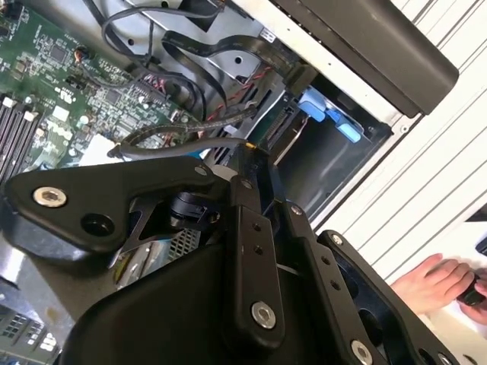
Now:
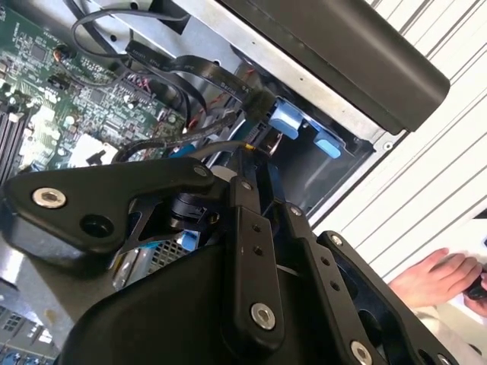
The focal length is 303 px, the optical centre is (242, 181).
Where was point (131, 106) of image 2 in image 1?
[146, 106]
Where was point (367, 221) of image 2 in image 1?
[369, 223]
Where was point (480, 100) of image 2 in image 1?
[470, 105]
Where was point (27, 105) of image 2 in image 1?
[42, 105]
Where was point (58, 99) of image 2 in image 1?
[73, 99]
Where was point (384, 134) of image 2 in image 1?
[402, 117]
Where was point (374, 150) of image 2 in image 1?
[392, 133]
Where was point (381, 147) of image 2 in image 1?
[398, 130]
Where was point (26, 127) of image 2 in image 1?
[38, 127]
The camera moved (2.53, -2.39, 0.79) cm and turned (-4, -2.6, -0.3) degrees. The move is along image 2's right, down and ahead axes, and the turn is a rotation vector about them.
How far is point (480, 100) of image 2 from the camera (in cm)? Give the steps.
Match in image 1: (470, 105)
Lens distortion: small
Corrected for the turn = (470, 105) rotated by (4, 2.6, 0.3) degrees = (498, 80)
Parallax in y = 80 - 100 = -20 px
Pixels from centre = 80 - 181 = -101 px
Depth = (focal length · move down - pixels from centre · move ahead) / parallax = (303 · (-2.39) - (-101) · 0.79) / (-20) = (-724.17 - (-79.79)) / (-20) = -644.38 / (-20) = 32.2 cm
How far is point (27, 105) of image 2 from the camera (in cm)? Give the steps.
Match in image 1: (42, 105)
Lens distortion: small
Corrected for the turn = (42, 105) rotated by (4, 2.6, 0.3) degrees = (58, 84)
Parallax in x = 58 - 27 = 31 px
Pixels from centre = 58 - 242 = -184 px
Depth = (focal length · move right - pixels from centre · move ahead) / parallax = (303 · 2.53 - (-184) · 0.79) / 31 = (766.59 - (-145.36)) / 31 = 911.95 / 31 = 29.4 cm
